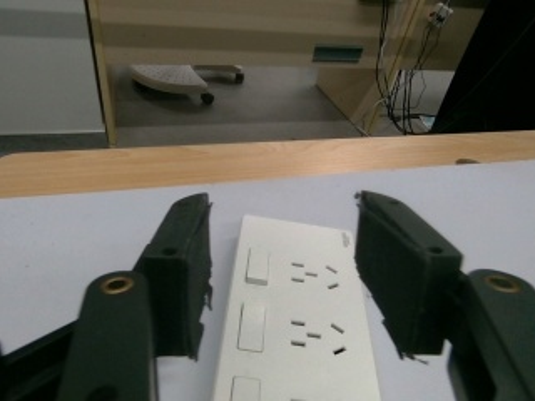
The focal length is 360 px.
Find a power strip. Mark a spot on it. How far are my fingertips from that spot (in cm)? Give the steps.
Where the fingertips would meet: pixel (279, 221), depth ≈ 11.2 cm
Power strip: pixel (296, 356), depth ≈ 19.3 cm
Ahead = object depth - fingertip depth = 19.3 - 11.2 = 8.1 cm
Right of the fingertips ≈ 1.7 cm
Down from the fingertips ≈ 7.7 cm
Distance = √(ahead² + right² + down²) = √(8.1² + 1.7² + 7.7²) = 11.3 cm
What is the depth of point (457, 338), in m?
0.067
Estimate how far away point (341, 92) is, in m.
1.920
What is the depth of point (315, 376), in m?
0.186
